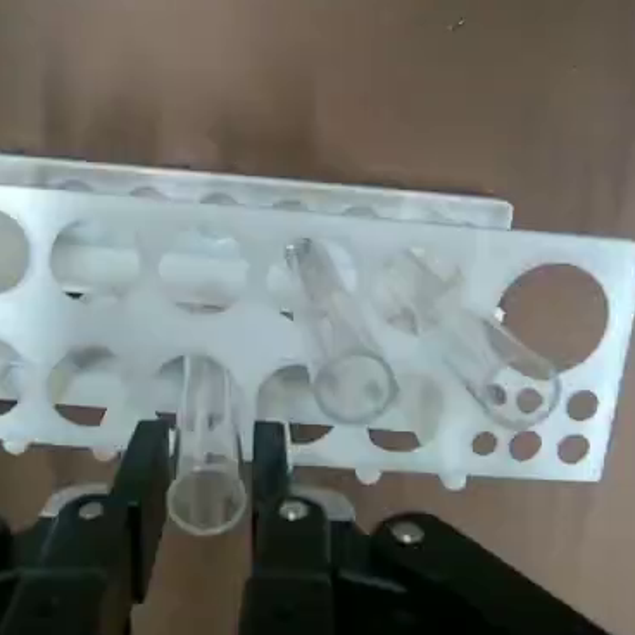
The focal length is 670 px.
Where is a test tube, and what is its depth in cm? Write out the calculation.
Position in the image: (207, 497)
Endpoints: (176, 446), (238, 446)
Size in the image = 238 - 176 = 62 px
Actual size ≈ 1.3 cm
Distance = focal length × actual size / size in the image = 670 × 1.3 / 62 = 14.0 cm
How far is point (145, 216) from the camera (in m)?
0.169
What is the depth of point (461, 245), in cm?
17.2
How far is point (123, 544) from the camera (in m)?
0.110
